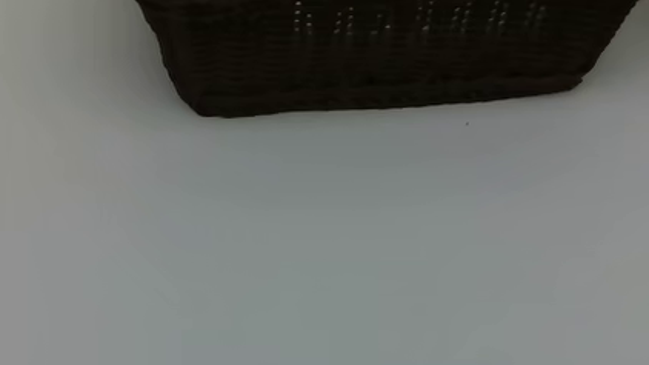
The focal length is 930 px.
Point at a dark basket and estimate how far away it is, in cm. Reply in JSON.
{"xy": [388, 43], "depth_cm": 48.5}
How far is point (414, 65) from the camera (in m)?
0.501
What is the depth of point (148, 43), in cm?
56.1
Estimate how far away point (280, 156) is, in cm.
50.7
